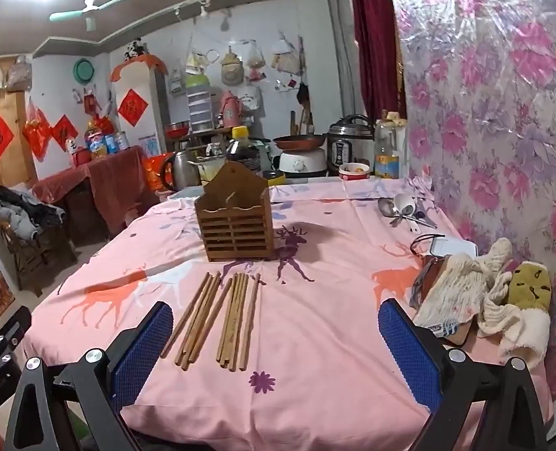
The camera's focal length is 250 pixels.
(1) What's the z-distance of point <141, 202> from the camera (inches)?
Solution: 85.5 inches
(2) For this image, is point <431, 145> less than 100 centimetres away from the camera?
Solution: Yes
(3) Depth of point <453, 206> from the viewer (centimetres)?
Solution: 57.0 centimetres
